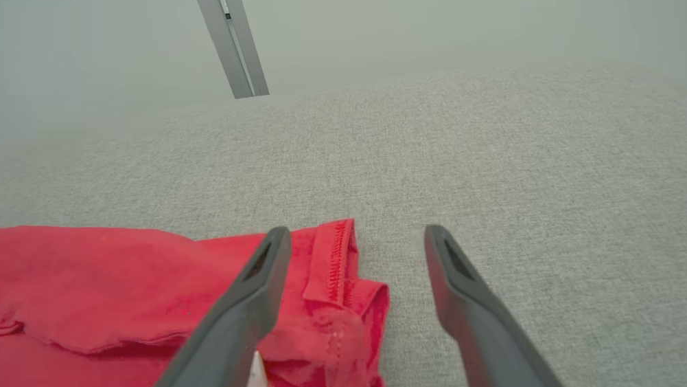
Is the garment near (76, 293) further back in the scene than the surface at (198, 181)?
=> nope
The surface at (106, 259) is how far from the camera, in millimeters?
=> Maybe 187 mm.
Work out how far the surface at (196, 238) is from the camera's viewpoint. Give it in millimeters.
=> The surface at (196, 238) sits about 224 mm away.
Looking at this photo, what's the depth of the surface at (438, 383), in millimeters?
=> The depth is 143 mm.
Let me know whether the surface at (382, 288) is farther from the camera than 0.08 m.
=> yep
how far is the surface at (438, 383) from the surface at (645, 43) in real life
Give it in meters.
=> approx 0.846 m
